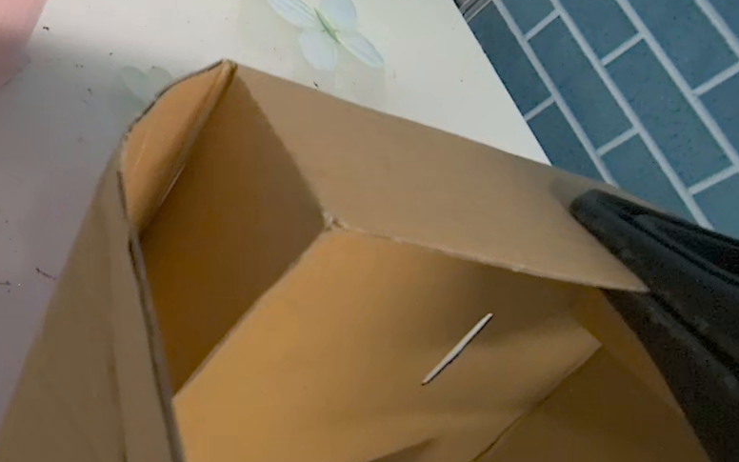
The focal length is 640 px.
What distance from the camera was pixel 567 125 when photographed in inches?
28.09

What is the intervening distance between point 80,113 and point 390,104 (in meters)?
0.262

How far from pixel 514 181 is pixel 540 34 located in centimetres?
57.6

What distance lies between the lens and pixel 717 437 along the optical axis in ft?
0.547

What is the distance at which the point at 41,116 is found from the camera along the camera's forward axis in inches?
10.79

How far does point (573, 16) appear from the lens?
0.702 metres

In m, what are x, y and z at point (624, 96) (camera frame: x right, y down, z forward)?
(0.211, -0.114, 0.682)

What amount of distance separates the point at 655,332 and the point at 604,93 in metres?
0.554

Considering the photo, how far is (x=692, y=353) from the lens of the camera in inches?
6.66

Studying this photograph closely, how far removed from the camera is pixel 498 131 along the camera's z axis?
604 mm

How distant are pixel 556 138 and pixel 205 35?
1.405ft

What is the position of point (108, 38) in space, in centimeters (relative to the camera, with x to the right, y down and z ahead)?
(-14.3, -9.9, 32.8)

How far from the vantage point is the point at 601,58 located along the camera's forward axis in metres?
0.690

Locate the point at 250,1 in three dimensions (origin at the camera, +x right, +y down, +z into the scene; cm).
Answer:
(-8.3, -14.9, 44.2)

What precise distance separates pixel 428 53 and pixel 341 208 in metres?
0.490

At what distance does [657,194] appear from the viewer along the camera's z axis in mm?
674

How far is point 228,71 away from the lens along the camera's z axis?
138 millimetres
